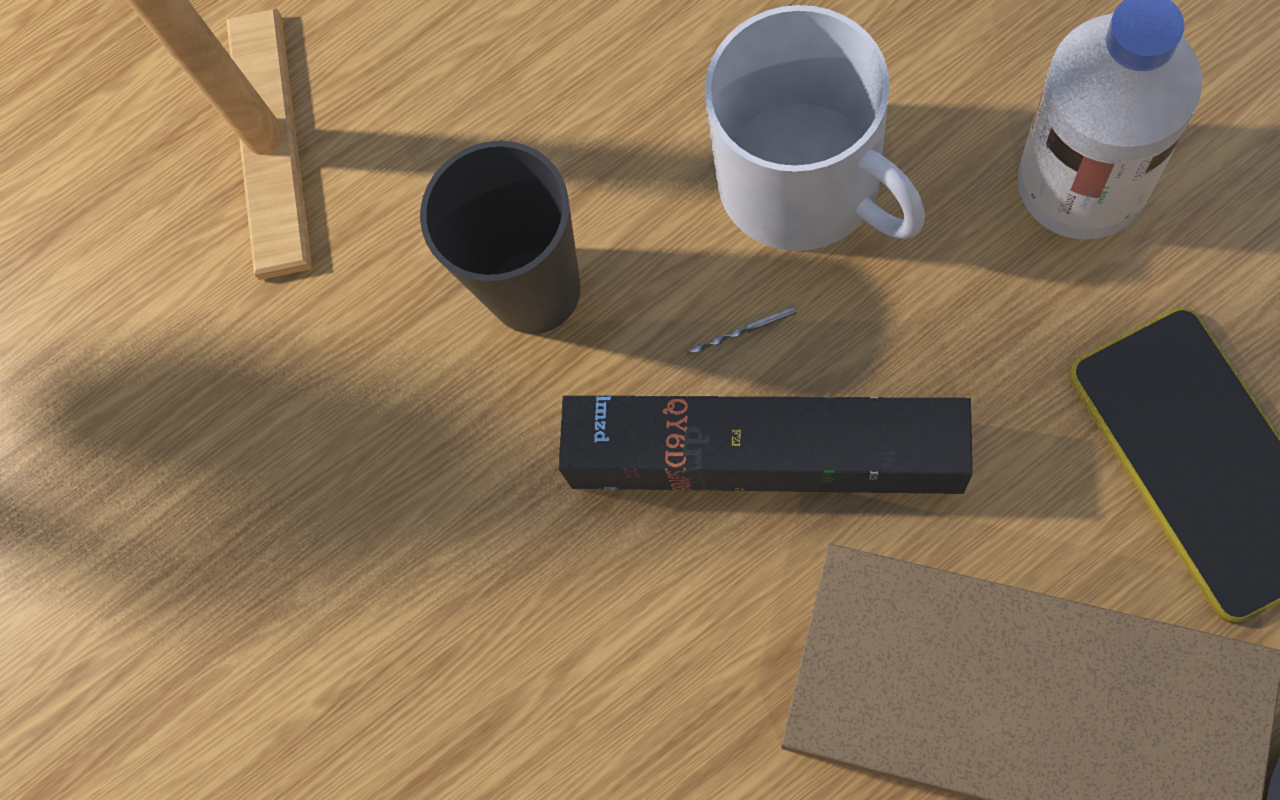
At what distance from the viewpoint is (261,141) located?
2.674 feet

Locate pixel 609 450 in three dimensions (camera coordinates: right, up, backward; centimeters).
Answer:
(-1.5, -2.4, -72.7)

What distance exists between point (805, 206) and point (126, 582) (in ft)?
1.313

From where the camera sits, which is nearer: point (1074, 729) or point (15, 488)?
point (1074, 729)

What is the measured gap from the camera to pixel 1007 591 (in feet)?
2.285

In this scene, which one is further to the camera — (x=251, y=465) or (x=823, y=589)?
(x=251, y=465)

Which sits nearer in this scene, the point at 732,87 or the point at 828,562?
the point at 828,562

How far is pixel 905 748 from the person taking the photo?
0.682 m

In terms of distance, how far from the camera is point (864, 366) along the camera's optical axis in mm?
770

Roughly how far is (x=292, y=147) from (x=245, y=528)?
213 millimetres

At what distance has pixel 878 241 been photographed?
2.586ft

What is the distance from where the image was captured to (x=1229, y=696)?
2.207 ft

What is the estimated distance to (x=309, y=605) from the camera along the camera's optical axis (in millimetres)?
767

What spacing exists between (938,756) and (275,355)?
40.1cm

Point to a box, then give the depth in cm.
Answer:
(767, 443), 71.9 cm

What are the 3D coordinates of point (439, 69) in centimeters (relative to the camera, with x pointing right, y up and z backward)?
(-11.3, 18.6, -84.5)

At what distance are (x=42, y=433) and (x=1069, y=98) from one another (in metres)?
0.556

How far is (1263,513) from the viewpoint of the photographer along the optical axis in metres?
0.720
